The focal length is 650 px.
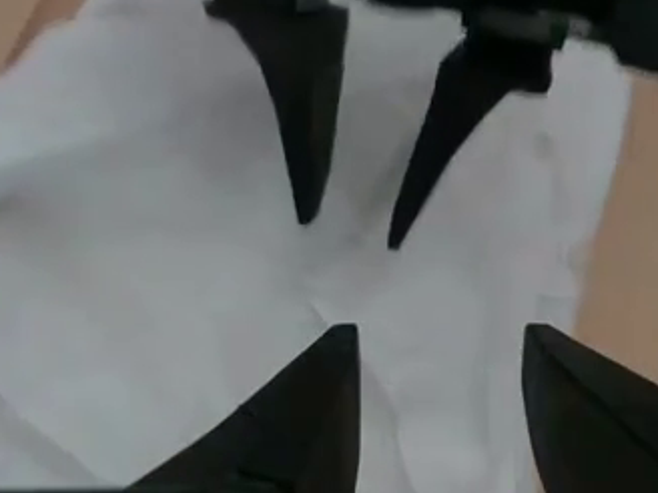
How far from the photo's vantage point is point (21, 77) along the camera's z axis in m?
0.290

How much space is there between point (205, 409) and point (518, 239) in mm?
160

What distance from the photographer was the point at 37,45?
0.293 meters

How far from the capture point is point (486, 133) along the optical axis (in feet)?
1.011

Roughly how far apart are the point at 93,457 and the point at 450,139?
190mm

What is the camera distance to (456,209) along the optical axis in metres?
0.301

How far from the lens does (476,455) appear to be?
0.929ft

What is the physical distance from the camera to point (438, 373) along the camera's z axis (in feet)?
0.944

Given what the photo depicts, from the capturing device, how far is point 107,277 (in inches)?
11.03

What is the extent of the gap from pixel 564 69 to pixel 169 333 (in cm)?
22.8

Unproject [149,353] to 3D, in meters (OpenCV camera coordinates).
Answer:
(-0.073, 0.044, 0.277)

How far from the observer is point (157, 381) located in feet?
0.904

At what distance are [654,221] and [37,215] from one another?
0.935 ft

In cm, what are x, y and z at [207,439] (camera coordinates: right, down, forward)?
(-1.2, 1.9, 6.6)

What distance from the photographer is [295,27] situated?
0.186m

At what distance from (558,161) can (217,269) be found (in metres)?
0.170

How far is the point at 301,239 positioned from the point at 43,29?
0.145m

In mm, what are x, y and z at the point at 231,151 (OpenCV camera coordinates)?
(-42, -42, 294)
